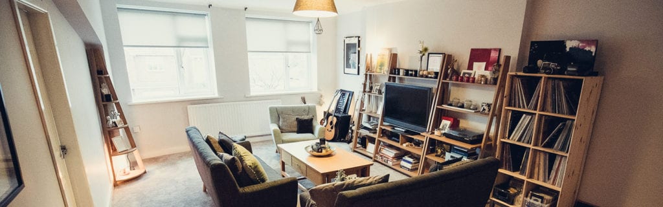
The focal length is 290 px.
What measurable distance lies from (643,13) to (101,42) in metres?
5.00

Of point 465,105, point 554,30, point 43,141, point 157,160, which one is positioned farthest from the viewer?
point 157,160

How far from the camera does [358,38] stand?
4785mm

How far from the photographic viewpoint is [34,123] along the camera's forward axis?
1.46 m

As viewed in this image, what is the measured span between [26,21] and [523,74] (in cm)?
355

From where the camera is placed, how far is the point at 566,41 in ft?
7.65

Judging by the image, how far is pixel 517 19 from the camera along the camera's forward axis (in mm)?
2658

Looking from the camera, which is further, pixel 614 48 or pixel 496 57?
pixel 496 57

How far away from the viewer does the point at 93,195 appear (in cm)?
217

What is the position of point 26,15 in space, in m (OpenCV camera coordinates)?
(-1.86, -0.54, 1.75)

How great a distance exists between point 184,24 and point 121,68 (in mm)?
1017

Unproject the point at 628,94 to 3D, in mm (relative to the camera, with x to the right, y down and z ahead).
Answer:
(2323, -73, 2242)

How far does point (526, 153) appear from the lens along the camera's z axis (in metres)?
2.60

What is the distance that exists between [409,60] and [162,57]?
141 inches

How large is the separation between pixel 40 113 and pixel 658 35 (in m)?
4.03

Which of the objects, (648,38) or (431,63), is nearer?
(648,38)

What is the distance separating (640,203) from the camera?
2.30 m

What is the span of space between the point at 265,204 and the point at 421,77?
2319 mm

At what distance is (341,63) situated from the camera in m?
5.34

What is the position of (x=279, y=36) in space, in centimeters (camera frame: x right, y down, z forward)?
(-90, -116, 497)

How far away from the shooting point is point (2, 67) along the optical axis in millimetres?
1195

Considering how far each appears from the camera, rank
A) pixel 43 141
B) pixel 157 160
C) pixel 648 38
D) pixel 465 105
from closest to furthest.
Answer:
pixel 43 141 → pixel 648 38 → pixel 465 105 → pixel 157 160

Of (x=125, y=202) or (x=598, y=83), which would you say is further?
(x=125, y=202)
